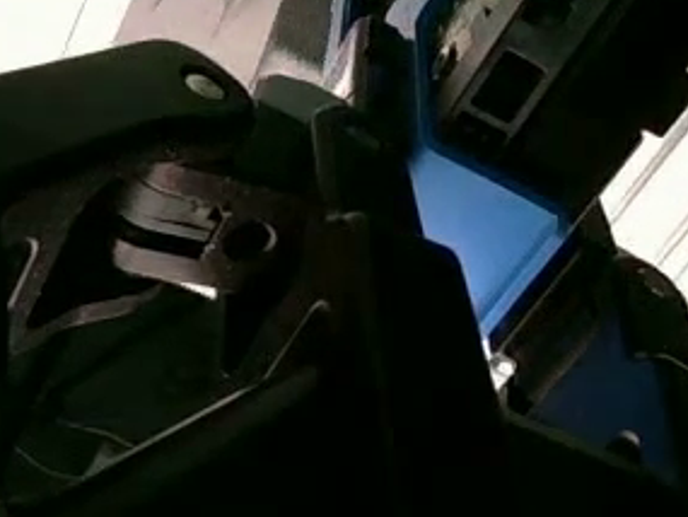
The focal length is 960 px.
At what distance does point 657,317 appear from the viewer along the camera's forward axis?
0.122 metres

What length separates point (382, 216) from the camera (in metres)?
0.105

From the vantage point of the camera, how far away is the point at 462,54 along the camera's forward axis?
0.455ft

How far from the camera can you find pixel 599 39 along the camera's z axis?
0.403ft

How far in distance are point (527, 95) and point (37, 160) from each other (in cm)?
6.8

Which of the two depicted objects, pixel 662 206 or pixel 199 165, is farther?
pixel 662 206

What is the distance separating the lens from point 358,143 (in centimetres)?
11.5

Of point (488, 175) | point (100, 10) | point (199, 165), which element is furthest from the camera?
point (100, 10)

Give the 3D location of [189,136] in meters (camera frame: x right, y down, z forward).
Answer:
(-0.016, -0.013, 0.103)

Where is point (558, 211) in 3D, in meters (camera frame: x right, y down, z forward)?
(0.030, -0.007, 0.133)

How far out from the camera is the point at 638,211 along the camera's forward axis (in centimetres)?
52.0

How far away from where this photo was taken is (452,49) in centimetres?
14.3

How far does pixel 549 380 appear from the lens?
5.06 inches

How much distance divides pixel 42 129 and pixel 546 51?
67mm

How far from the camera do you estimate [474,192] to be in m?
0.131

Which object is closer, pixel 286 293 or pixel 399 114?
pixel 286 293

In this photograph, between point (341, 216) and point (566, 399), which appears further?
point (566, 399)

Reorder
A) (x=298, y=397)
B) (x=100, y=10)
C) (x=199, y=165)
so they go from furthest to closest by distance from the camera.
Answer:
(x=100, y=10), (x=199, y=165), (x=298, y=397)

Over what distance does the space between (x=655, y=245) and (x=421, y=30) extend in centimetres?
41.1

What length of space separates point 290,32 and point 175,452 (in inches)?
11.21

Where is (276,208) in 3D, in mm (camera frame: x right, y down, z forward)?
(-8, -6, 110)

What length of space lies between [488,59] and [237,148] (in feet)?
0.129
